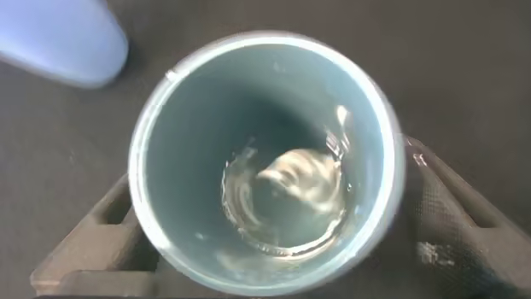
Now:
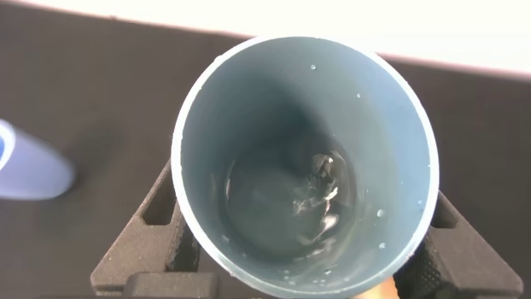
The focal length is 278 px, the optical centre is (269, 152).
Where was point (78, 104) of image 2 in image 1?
out of view
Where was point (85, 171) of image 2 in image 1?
[145, 48]
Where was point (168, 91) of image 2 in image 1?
out of view
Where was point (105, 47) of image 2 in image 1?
out of view
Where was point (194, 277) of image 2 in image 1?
on the gripper
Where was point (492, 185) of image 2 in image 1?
out of view
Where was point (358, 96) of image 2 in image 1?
moved
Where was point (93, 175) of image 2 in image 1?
[157, 57]
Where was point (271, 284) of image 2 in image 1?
on the gripper
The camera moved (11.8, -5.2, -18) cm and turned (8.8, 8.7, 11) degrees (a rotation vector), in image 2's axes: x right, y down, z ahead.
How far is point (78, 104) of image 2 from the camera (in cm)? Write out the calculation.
Match in image 1: out of view, so can't triangulate
Depth by eye ≈ 43.6 cm
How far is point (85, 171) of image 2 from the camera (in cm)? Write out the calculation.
Match in image 1: (145, 48)
Lens distortion: small
Without the rotation = (145, 48) rotated by (-8.8, -8.7, -11) degrees = (82, 118)
Shift in y = 118 - 171 = -53 px
Pixels from centre = 118 - 152 = -34 px
Depth = (focal length * move down - pixels from centre * move ahead) / shift = (278 * (-5.2) - (-34) * (-18)) / (-53) = (-1445.6 - 612) / (-53) = -2057.6 / (-53) = 38.8 cm
